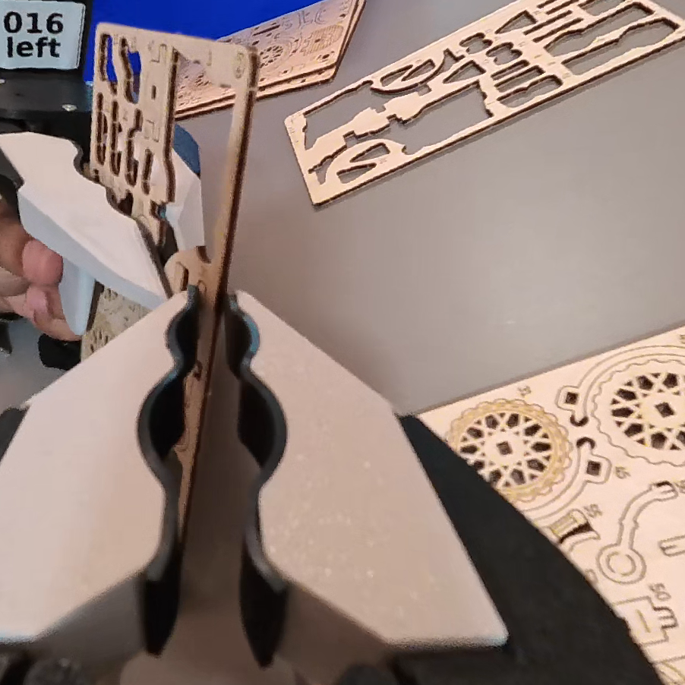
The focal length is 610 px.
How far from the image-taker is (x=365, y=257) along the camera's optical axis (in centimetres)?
26.6

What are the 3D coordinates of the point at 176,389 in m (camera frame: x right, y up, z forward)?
(-0.029, -0.008, 0.100)

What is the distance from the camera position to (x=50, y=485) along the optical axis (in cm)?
7.5

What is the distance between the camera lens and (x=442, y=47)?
0.342 metres

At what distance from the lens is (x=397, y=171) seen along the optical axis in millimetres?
295

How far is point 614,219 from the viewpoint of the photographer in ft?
0.780

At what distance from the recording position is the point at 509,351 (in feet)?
0.709

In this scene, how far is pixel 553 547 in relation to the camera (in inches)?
3.17

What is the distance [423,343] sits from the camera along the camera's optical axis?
9.00 inches

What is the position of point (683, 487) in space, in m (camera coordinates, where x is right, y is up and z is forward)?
(0.082, -0.036, 0.174)

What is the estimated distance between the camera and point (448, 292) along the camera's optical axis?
0.240 m
